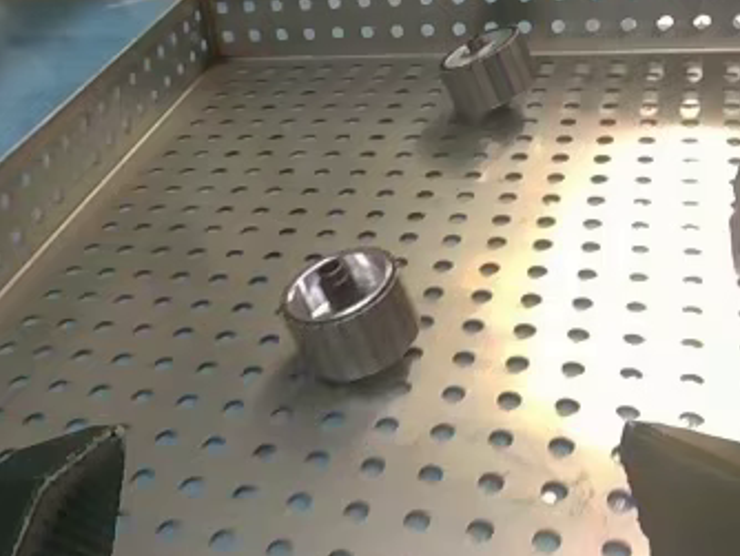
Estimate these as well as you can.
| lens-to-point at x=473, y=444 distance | 0.234 meters |
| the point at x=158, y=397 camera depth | 0.265 meters |
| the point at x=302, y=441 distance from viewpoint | 0.241 meters |
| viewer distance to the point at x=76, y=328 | 0.300 meters |
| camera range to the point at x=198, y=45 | 0.481 meters |
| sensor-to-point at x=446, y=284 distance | 0.293 meters |
